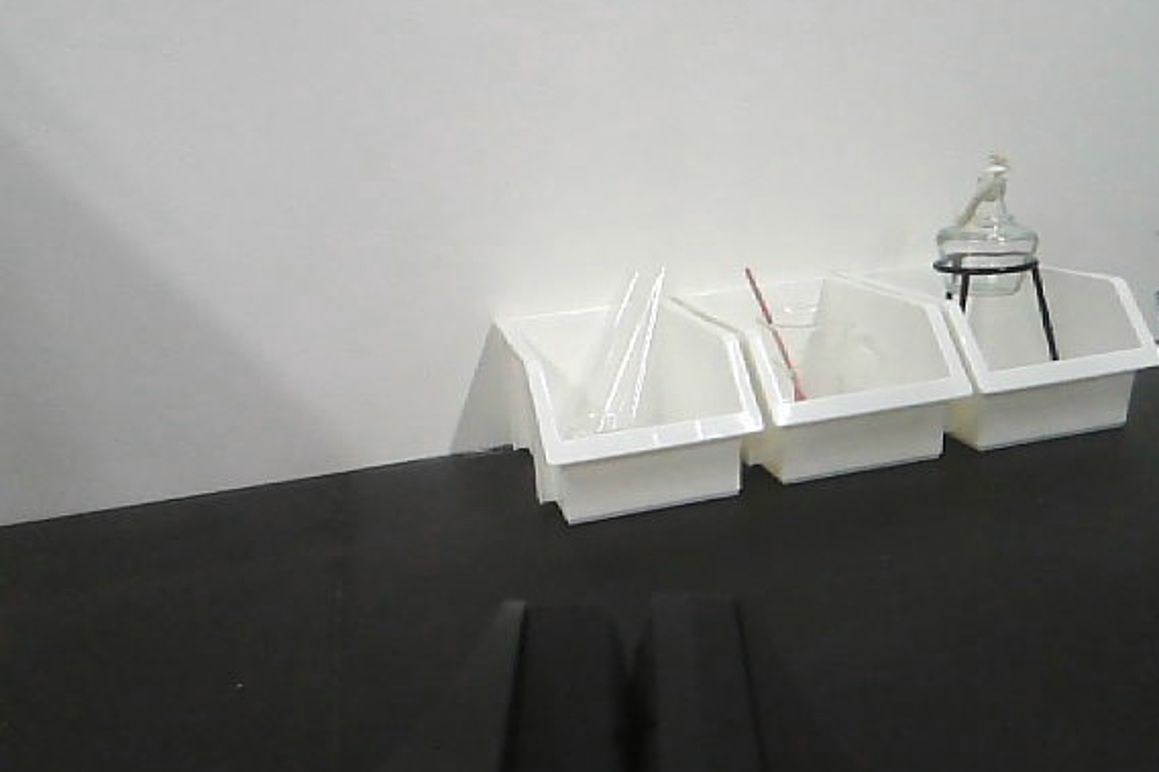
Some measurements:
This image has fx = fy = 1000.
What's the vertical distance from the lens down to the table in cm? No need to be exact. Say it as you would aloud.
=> twenty-six centimetres
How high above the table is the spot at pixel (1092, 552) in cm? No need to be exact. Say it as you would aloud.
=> zero centimetres
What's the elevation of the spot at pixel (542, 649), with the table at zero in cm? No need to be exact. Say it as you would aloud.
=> twenty-one centimetres
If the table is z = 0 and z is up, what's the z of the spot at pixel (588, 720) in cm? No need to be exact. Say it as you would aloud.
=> twenty-one centimetres
